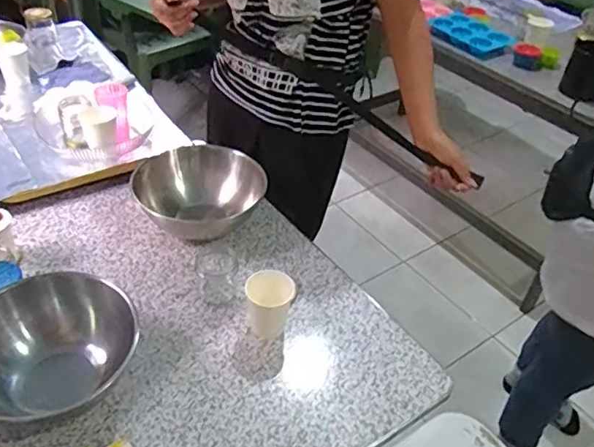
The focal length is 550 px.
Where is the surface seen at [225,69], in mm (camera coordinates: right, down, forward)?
(-146, -315, 1127)

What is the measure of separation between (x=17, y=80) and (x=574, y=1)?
2.103 meters

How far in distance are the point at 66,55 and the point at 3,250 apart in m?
0.831

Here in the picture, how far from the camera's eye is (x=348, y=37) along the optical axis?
3.367ft

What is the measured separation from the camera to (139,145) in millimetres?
1087

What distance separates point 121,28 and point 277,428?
187.8cm

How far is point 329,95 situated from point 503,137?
5.077 feet

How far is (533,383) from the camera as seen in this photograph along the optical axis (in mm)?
1195

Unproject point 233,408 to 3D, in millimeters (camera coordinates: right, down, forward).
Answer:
(-87, 253, 756)

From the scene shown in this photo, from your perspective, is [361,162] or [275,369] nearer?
[275,369]

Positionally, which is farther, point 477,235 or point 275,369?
point 477,235

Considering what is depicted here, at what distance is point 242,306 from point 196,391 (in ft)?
0.534

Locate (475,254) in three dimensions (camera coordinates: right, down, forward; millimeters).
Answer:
(620, 107, 1941)

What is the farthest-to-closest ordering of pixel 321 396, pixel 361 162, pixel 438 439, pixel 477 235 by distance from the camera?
pixel 361 162 > pixel 477 235 > pixel 321 396 > pixel 438 439

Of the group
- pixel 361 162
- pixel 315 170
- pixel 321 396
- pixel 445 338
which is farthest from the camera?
pixel 361 162

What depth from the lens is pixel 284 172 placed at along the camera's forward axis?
1.135 m

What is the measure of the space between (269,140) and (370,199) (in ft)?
3.614

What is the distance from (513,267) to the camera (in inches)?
72.45

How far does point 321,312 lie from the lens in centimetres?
89.4

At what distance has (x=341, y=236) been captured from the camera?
194.5 centimetres

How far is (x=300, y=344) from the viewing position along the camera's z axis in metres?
0.846

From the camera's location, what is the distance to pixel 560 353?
1142 mm

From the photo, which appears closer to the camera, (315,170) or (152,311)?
(152,311)
